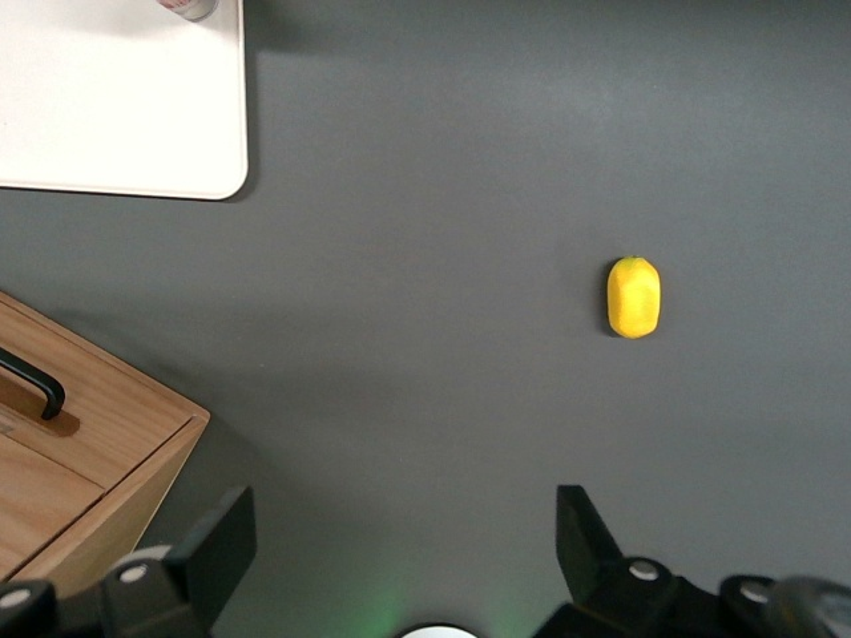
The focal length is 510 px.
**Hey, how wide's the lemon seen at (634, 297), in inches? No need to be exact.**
2 inches.

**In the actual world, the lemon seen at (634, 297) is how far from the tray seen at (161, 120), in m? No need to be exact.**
0.49 metres.

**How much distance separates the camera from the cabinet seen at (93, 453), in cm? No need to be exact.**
43 centimetres.

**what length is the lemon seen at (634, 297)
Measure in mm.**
81 millimetres.

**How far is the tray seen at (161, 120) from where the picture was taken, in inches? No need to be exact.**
19 inches.

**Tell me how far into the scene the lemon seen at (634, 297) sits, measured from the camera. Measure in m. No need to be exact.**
0.49 metres.

